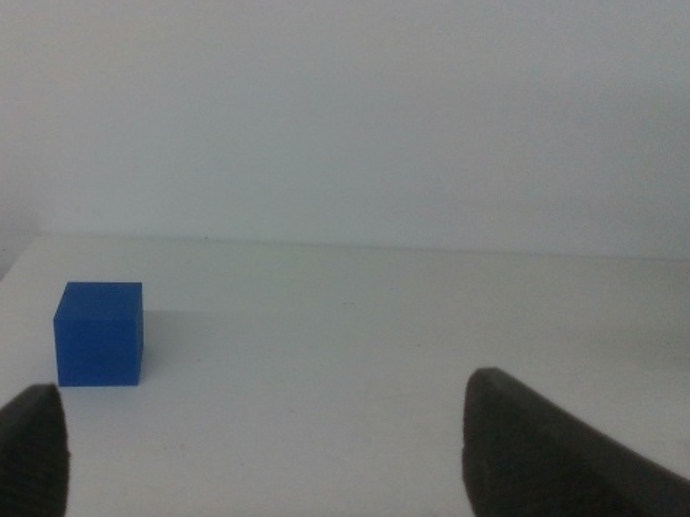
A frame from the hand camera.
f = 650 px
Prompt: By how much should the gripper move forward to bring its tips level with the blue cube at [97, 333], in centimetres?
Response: 27.1 cm

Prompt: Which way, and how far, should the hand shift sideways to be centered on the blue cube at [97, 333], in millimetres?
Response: left 100 mm

